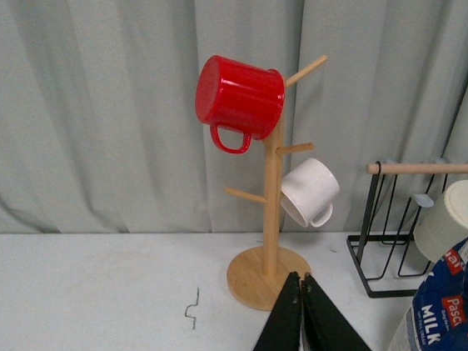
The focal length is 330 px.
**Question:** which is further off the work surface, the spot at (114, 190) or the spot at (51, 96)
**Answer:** The spot at (51, 96)

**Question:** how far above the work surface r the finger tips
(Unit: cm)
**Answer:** Approx. 29.1 cm

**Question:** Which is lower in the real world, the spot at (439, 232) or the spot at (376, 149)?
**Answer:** The spot at (439, 232)

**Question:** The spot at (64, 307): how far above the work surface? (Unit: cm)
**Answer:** Approx. 0.0 cm

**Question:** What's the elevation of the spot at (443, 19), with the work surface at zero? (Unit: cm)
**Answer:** Approx. 34.2 cm

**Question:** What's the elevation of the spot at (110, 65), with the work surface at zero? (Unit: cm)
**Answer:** Approx. 28.8 cm

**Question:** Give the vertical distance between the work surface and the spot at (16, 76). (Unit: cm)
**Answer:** Approx. 27.5 cm

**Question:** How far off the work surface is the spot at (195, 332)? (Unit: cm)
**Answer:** Approx. 0.0 cm

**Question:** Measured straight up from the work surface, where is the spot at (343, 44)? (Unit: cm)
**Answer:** Approx. 31.4 cm

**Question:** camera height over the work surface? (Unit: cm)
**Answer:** Approx. 36.4 cm

